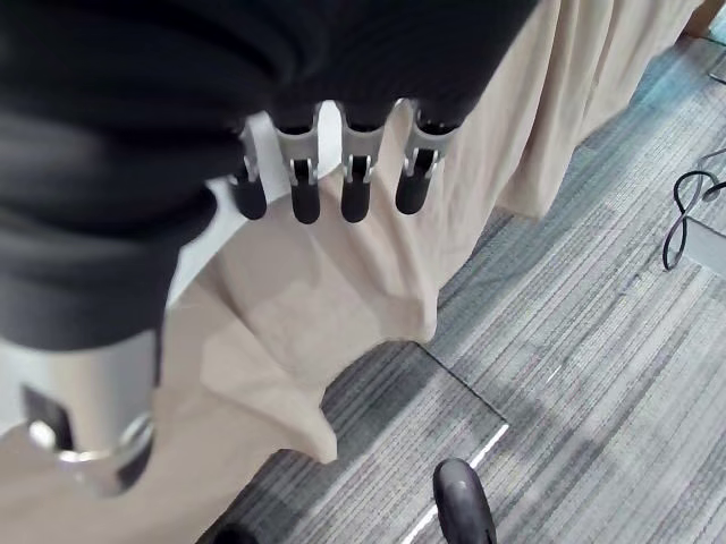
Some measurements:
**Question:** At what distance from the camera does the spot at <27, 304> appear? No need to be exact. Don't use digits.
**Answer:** Two inches

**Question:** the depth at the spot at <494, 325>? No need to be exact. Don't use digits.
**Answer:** Twenty-six inches

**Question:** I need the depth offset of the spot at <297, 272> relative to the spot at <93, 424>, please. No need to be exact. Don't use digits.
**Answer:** Seven inches

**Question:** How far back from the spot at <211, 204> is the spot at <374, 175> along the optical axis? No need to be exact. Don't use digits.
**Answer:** Six inches

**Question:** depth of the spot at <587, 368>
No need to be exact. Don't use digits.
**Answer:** Twenty-four inches

